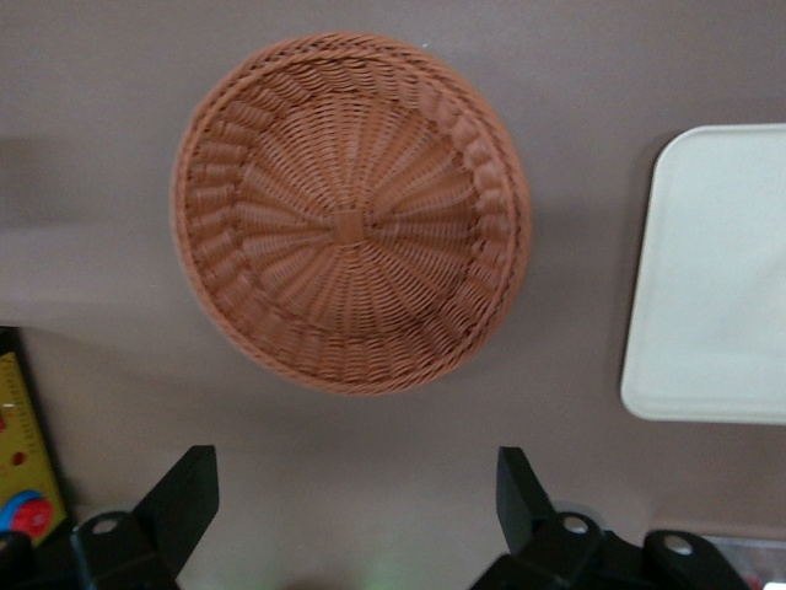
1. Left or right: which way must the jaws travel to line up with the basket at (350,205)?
left
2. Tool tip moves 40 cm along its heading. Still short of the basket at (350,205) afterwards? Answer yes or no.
No.
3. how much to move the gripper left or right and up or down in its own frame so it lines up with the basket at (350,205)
2.6 cm to the left, 9.2 cm up.
